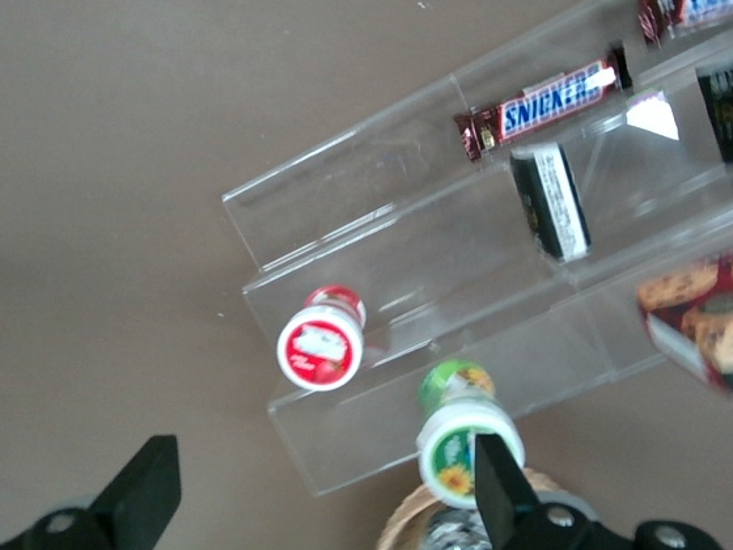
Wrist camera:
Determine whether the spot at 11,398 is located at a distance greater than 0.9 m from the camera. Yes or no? no
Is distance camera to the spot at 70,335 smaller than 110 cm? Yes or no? yes
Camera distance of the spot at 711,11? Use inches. ~15.2 in
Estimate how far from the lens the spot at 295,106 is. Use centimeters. ~46.3 cm
